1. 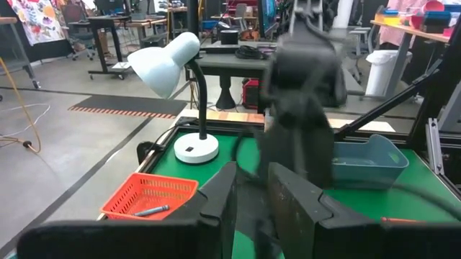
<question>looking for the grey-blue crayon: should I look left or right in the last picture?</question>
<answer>Left</answer>
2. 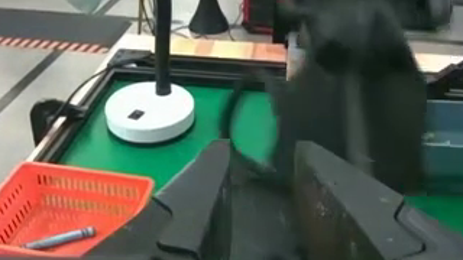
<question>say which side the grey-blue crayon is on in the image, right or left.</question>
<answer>Left</answer>
